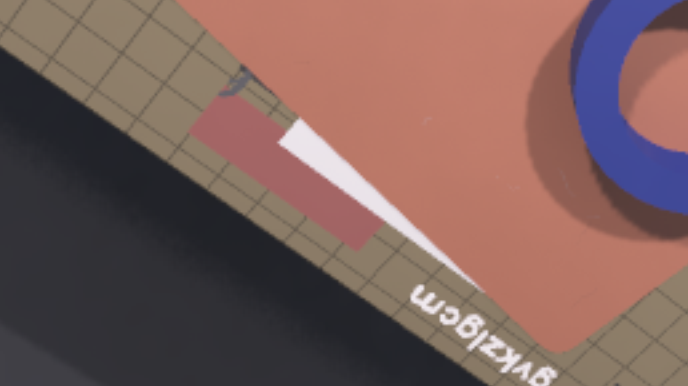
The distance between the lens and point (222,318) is 92.0 centimetres.
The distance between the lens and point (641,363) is 42.0 centimetres.
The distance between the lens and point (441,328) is 42.4 centimetres.
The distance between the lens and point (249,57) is 37.7 centimetres.
